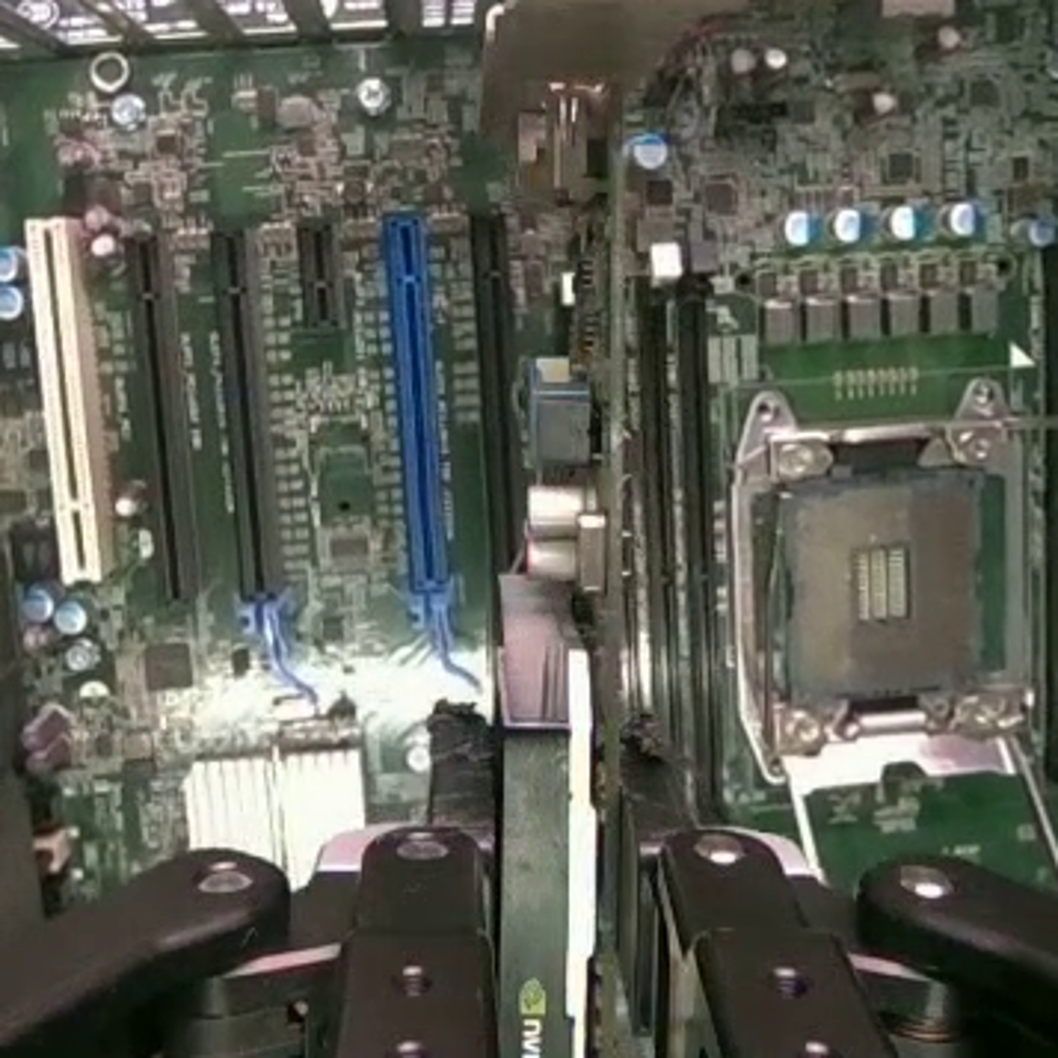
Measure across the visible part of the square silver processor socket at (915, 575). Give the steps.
Real size ≈ 7.8 cm
Edges: (729, 588), (1022, 568)
Apparent size = √((1022 − 729)² + (588 − 568)²) = 294 px
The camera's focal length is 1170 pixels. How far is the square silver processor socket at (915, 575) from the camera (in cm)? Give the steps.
Depth = focal length × real size ÷ apparent size = 1170 × 7.8 ÷ 294 = 31.0 cm
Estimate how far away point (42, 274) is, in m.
0.269
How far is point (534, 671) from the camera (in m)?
0.140
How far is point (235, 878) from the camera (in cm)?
9.9
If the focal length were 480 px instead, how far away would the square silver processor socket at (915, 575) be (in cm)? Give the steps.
Depth = focal length × real size ÷ apparent size = 480 × 7.8 ÷ 294 = 12.7 cm
